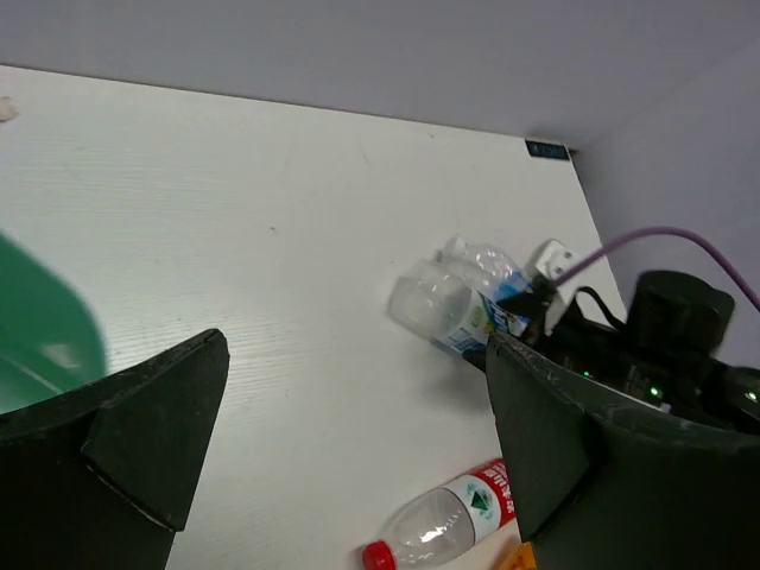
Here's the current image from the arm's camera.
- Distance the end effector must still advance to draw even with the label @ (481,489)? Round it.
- Approx. 6 cm
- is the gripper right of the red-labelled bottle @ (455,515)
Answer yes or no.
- No
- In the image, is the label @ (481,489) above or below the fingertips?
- Below
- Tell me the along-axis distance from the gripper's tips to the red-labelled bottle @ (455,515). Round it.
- Approx. 3 cm
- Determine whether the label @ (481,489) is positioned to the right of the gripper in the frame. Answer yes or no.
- Yes
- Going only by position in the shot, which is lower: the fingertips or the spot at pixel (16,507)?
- The spot at pixel (16,507)
